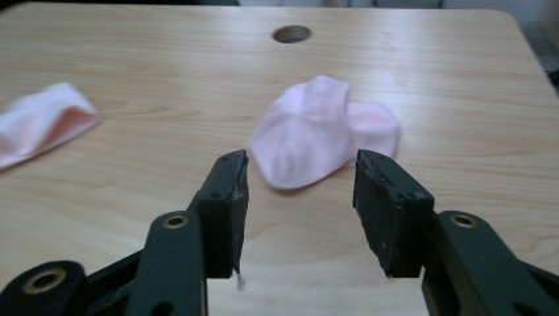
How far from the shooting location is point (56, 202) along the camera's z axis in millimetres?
209

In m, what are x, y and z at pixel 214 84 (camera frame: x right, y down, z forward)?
(-0.065, -0.076, 0.293)

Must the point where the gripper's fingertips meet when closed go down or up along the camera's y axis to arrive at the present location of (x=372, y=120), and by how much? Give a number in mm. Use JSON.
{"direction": "up", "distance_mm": 38}

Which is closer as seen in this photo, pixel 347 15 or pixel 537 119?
pixel 537 119

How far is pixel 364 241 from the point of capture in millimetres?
167

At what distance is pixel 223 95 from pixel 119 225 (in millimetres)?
148

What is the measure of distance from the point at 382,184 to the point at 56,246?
0.683 feet

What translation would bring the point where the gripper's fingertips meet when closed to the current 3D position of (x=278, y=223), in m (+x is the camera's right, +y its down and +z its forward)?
(-0.009, 0.032, 0.068)

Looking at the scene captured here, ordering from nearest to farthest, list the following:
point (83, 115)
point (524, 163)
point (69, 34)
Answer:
point (524, 163) → point (83, 115) → point (69, 34)

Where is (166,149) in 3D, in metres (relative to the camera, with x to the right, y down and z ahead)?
(-0.092, -0.008, 0.235)

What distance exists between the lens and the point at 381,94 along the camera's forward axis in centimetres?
25.5

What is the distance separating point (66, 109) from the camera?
24.4cm

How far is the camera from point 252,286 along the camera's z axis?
0.156 meters

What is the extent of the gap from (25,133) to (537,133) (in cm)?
40.0

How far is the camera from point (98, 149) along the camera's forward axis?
0.244m

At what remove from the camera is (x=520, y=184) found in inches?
7.09

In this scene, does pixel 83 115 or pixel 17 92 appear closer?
pixel 83 115

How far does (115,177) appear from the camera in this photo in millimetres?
220

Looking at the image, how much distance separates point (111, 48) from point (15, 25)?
0.231 metres

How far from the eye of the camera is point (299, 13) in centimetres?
39.1

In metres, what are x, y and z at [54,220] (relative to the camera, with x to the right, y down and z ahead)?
(-0.156, 0.043, 0.198)

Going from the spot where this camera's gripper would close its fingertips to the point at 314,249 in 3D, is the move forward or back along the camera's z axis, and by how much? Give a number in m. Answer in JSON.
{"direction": "forward", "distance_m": 0.054}

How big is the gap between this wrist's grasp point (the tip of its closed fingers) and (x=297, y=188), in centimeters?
8.5

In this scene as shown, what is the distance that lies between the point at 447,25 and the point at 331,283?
0.329 metres

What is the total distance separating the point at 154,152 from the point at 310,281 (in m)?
0.160

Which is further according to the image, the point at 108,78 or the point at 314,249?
the point at 108,78

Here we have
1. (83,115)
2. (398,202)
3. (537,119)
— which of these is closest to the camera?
(398,202)
